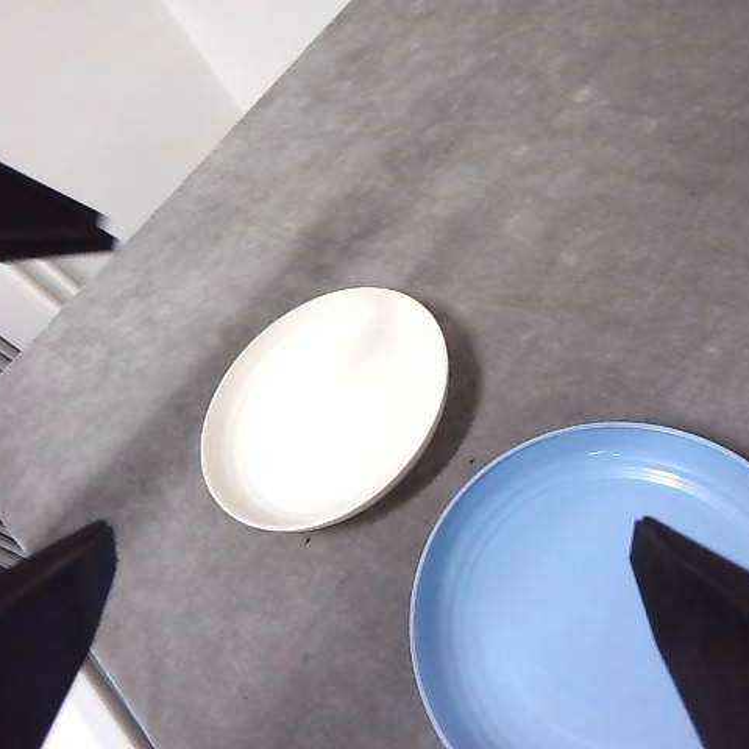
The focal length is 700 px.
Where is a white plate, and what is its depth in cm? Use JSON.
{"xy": [325, 404], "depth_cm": 52.2}
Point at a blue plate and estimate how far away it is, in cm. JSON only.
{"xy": [612, 578], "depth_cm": 36.0}
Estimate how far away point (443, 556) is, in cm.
39.0
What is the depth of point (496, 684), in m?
0.355
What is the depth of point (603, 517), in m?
0.377
